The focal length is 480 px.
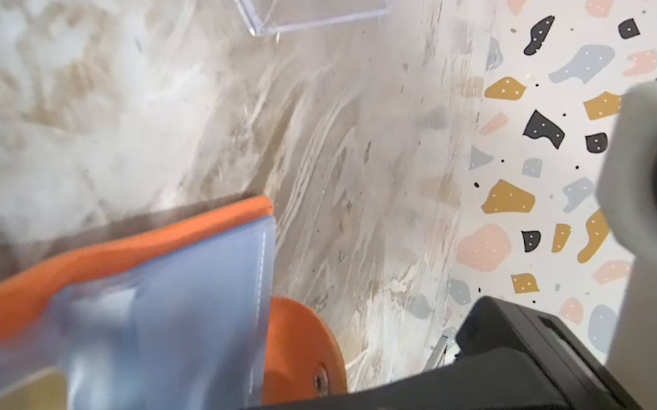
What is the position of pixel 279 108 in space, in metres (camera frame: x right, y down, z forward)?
(-0.015, -0.025, 0.134)

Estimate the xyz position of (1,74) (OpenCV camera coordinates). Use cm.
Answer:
(-4.4, -1.6, 5.7)

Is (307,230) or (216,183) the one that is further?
(307,230)

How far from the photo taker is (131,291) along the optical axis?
0.082 metres

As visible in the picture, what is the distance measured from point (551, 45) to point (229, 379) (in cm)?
60.3

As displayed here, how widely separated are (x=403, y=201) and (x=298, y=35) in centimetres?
17.5

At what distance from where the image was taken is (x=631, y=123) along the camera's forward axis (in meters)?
0.106

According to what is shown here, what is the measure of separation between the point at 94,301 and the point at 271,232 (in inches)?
2.40

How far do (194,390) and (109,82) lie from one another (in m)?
0.067

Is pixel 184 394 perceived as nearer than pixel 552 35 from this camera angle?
Yes

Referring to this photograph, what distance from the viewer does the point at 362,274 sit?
24.4 cm

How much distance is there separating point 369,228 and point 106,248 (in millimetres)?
171

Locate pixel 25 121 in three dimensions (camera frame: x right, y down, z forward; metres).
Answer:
(-0.043, -0.011, 0.061)

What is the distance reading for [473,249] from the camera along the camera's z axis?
663mm

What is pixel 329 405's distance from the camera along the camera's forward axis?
117mm

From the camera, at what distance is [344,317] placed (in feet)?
0.742

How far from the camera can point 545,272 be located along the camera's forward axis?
642 millimetres

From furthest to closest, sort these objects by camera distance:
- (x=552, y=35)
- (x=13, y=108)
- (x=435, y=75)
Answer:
1. (x=552, y=35)
2. (x=435, y=75)
3. (x=13, y=108)

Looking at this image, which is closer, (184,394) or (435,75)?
(184,394)

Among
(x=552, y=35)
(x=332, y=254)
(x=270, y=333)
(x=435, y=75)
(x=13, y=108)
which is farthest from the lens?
(x=552, y=35)

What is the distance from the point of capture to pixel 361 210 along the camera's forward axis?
222 millimetres

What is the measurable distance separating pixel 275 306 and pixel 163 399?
5.0cm

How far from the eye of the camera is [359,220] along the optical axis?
22.5 centimetres
